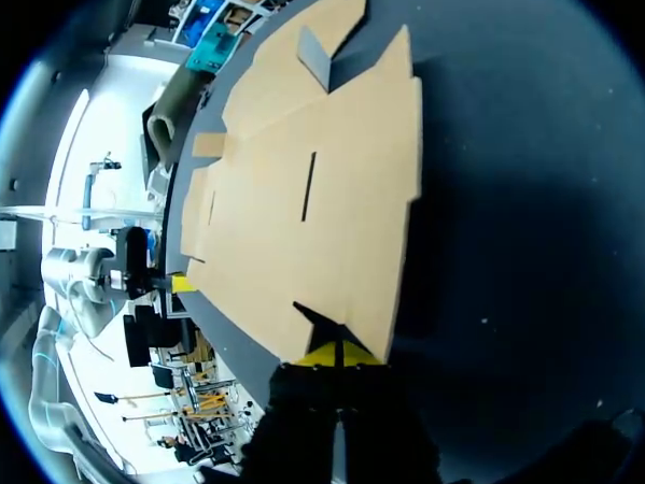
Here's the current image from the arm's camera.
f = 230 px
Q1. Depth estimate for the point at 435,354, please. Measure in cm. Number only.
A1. 7.2

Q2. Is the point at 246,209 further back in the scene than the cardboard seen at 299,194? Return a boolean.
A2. True

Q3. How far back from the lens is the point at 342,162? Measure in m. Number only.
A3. 0.113

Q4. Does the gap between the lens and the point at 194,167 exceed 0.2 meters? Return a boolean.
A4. True

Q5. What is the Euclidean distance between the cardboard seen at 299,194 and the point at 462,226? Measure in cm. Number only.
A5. 9.5

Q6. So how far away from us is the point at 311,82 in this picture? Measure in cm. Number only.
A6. 14.5

